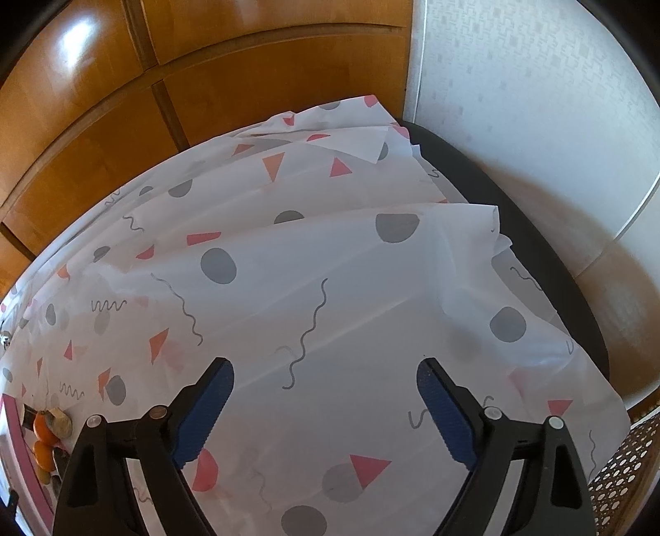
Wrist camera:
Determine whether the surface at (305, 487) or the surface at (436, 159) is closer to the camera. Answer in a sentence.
Looking at the surface at (305, 487) and the surface at (436, 159), what sits nearer the lens is the surface at (305, 487).
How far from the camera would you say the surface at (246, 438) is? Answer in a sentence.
The surface at (246, 438) lies at roughly 15.0 cm from the camera.
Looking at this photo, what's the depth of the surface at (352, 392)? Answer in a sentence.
The surface at (352, 392) is at a depth of 16.3 cm.
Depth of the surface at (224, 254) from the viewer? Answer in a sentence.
The estimated depth of the surface at (224, 254) from the camera is 18.0 cm.
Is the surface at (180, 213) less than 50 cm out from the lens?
yes
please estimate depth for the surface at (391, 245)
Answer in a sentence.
The z-distance from the camera to the surface at (391, 245) is 16.9 cm.
